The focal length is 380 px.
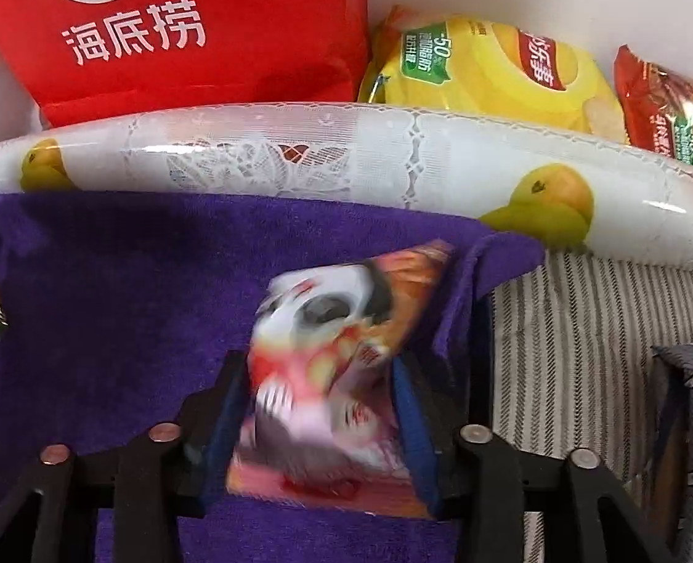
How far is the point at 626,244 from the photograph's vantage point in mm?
144

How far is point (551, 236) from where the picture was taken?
0.462ft

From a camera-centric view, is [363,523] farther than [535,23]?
No

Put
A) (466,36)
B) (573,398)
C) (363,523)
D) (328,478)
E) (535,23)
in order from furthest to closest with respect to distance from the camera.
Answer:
1. (535,23)
2. (466,36)
3. (573,398)
4. (363,523)
5. (328,478)

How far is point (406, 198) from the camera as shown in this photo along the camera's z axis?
0.14 meters

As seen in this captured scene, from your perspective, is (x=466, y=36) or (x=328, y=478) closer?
(x=328, y=478)

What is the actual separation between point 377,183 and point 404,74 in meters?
0.08

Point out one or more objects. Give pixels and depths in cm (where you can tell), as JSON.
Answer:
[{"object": "striped bedding", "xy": [591, 313], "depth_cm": 16.3}, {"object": "orange chip bag", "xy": [689, 122]}, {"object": "rolled tablecloth", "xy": [375, 153], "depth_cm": 13.5}, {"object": "yellow chip bag", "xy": [492, 73], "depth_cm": 16.9}]

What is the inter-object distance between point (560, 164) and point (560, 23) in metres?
0.17

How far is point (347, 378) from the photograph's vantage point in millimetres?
93

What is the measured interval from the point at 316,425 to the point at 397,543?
0.08 meters

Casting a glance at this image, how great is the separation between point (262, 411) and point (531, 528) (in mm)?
129

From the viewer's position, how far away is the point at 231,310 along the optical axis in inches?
6.17

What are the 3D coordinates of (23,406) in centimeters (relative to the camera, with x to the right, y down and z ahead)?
(-16.6, 6.9, 13.6)

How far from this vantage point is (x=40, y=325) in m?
0.16

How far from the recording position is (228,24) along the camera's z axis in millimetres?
132

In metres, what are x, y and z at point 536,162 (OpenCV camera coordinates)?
(0.075, -0.045, 0.129)

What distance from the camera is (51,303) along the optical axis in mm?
162
